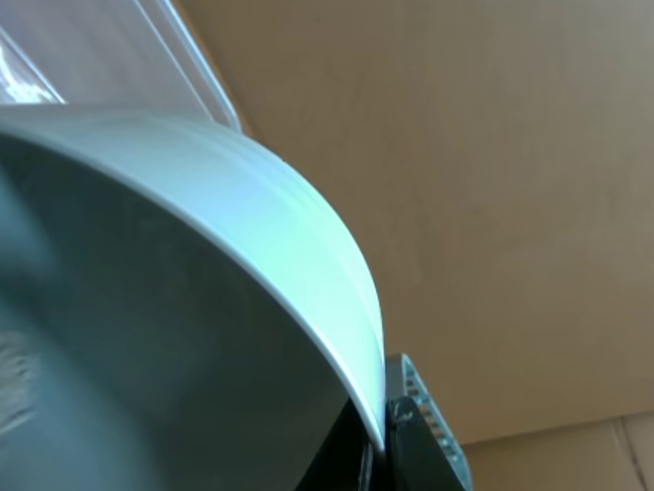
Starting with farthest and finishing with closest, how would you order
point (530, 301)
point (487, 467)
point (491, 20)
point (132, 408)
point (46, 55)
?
point (487, 467), point (530, 301), point (491, 20), point (46, 55), point (132, 408)

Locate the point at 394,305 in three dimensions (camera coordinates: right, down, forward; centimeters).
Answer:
(12.4, 10.8, 87.6)

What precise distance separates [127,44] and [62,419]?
0.26 meters

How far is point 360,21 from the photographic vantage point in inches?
21.47

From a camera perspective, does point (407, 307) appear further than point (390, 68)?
Yes

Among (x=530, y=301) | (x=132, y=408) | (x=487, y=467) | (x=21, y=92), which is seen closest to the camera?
(x=132, y=408)

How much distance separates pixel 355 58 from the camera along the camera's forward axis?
0.57m

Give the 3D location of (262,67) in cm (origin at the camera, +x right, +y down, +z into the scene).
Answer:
(-7.5, -21.1, 59.1)

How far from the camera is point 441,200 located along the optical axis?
0.71m

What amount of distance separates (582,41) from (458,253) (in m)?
0.36

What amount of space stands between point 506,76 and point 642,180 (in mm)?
275

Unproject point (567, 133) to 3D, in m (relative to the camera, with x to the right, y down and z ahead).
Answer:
(0.319, -0.148, 0.618)

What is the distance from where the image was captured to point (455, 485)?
5.9 centimetres

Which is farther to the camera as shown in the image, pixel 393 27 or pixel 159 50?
pixel 393 27

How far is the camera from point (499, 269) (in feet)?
2.61

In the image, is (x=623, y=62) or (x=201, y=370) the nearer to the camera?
(x=201, y=370)

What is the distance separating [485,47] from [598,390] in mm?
861

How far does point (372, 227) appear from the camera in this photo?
75.1 centimetres

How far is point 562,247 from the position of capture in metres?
0.75

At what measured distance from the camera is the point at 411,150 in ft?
2.14

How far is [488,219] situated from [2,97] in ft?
1.99

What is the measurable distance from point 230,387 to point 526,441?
1265mm

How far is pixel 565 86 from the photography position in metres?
0.57
